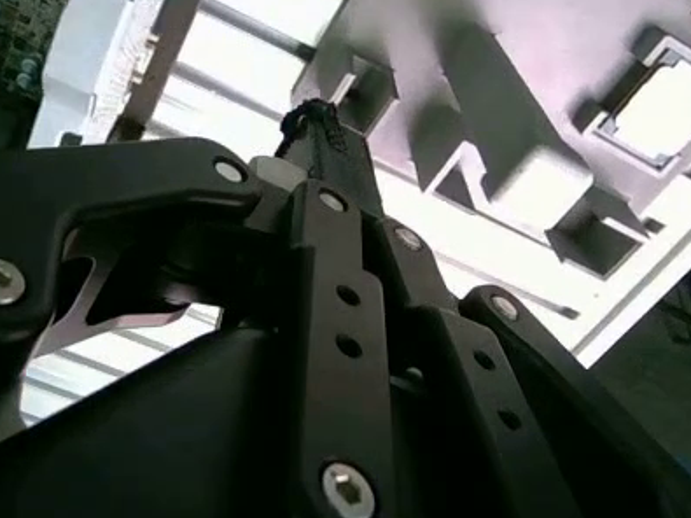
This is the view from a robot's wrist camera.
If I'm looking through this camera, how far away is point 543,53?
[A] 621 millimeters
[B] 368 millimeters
B
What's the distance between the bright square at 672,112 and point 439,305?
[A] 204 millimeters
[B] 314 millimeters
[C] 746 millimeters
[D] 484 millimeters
B
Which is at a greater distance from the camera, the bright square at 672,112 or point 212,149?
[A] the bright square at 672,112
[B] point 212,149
A
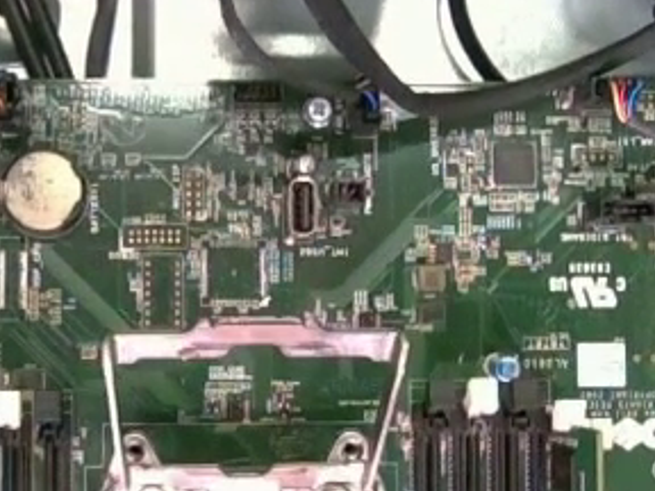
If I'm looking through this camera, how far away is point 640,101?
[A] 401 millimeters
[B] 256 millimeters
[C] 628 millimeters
B
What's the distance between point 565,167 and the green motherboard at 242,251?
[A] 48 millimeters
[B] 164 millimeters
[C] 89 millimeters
C
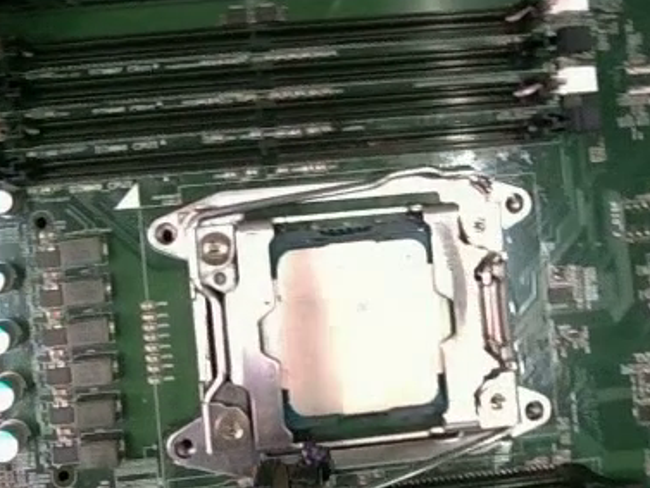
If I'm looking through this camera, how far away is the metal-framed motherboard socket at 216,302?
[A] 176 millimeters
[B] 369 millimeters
A
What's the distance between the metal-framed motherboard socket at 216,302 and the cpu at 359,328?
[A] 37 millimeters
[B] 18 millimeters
A
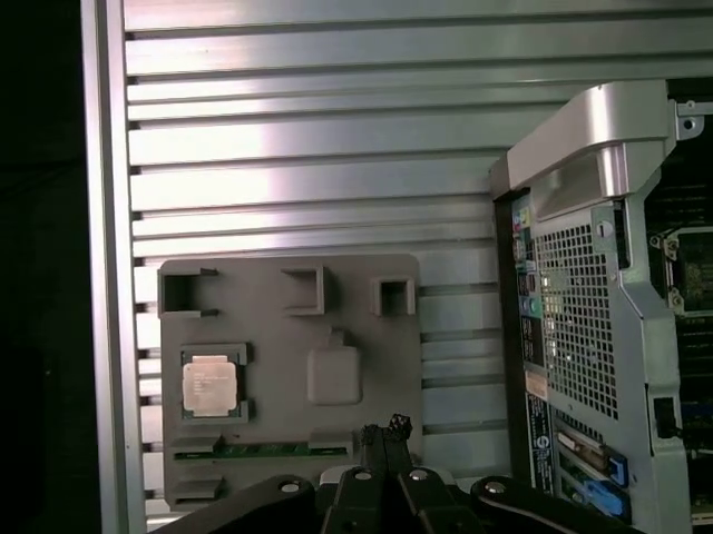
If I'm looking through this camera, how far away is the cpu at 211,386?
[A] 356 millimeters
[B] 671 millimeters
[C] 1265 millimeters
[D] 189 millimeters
A
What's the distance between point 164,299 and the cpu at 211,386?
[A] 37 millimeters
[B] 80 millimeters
B
